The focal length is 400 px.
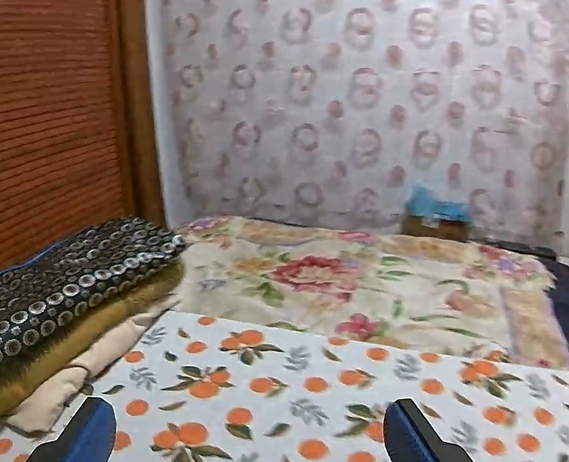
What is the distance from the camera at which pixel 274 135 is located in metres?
2.070

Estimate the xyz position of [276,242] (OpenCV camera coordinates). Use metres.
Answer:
(-0.027, 0.038, 1.322)

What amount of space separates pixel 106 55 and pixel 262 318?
0.975 m

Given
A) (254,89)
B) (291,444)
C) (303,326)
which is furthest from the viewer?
(254,89)

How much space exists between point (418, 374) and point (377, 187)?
5.663ft

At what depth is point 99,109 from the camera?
3.768ft

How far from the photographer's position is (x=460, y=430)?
266 millimetres

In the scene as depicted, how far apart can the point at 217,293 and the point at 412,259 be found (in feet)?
1.967

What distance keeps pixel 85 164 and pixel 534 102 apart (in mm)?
1889

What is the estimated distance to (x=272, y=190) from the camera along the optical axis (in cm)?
216.4

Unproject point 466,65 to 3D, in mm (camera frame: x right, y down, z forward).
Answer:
(865, -815, 1674)

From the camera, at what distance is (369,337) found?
0.804m

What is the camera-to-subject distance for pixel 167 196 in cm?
237.0

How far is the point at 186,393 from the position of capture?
318mm

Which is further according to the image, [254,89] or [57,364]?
[254,89]

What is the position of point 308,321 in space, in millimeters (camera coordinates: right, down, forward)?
(53, 194, 854)

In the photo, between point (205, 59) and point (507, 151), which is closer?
point (507, 151)

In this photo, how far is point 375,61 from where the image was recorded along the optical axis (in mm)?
1810

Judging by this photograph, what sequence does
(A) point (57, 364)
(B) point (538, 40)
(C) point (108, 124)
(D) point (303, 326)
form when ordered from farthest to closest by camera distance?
(B) point (538, 40) > (C) point (108, 124) > (D) point (303, 326) > (A) point (57, 364)

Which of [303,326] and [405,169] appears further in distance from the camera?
[405,169]

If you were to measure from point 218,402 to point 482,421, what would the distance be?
0.221 m

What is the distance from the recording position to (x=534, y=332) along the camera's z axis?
2.665 feet

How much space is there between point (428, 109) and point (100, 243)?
1725 millimetres
